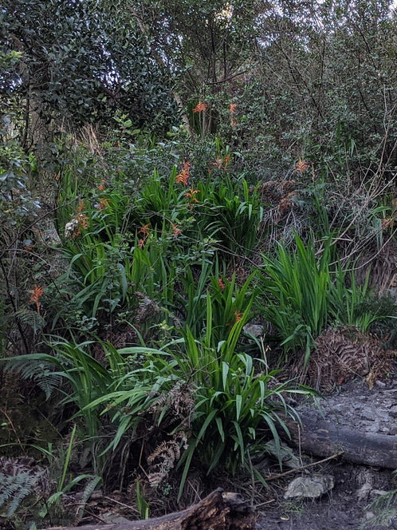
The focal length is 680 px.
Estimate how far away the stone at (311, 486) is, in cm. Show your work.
Opposite edges: (286, 488), (333, 486)
Physical size ≈ 28.1 cm
Apparent size = √((333 - 286)² + (488 - 486)²) = 47 px
Distance = focal length × physical size / apparent size = 680 × 28.1 / 47 = 406.6 cm
